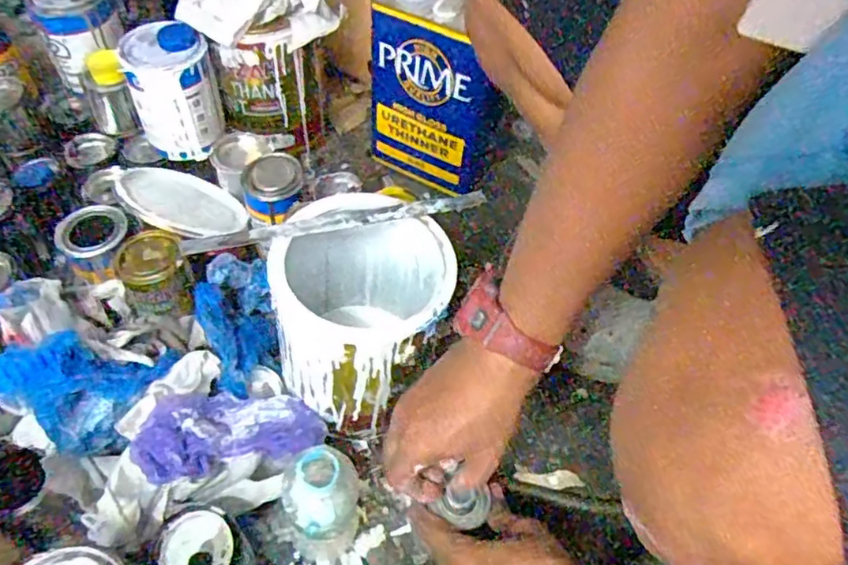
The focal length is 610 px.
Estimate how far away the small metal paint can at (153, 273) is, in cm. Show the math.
Edge pixels: (153, 230), (153, 315)
Actual size ≈ 9.1 cm
Size in pixels = 315 - 230 = 85 px
Depth = focal length · actual size / size in pixels = 610 · 9.1 / 85 = 65.3 cm
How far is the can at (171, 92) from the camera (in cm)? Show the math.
Edge pixels: (154, 22), (197, 163)
Actual size ≈ 18.5 cm
Size in pixels = √((197 - 154)² + (163 - 22)²) = 147 px
Depth = focal length · actual size / size in pixels = 610 · 18.5 / 147 = 76.8 cm
